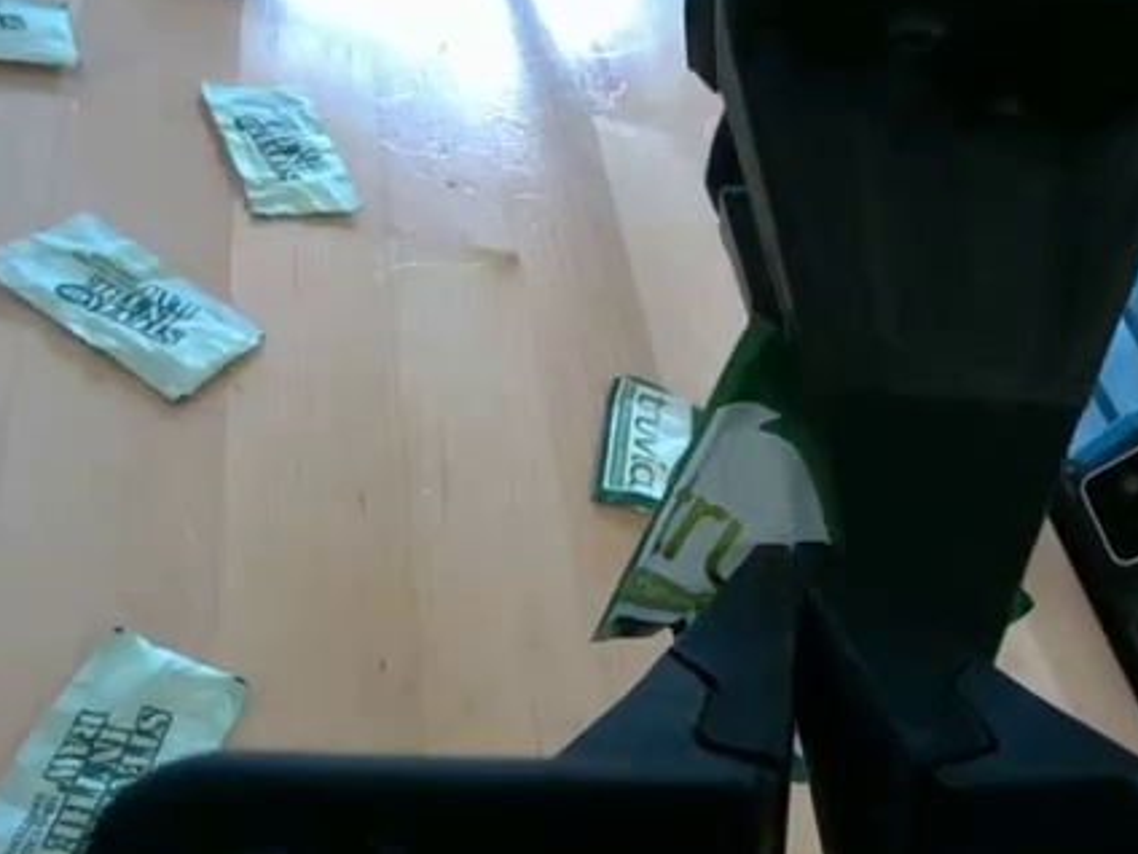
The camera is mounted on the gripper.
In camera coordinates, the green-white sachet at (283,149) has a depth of two hundred ninety-three millimetres.
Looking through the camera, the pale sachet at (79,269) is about two hundred thirty-five millimetres away.
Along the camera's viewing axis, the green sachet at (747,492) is one hundred seven millimetres out.
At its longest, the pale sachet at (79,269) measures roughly sixty-two millimetres.
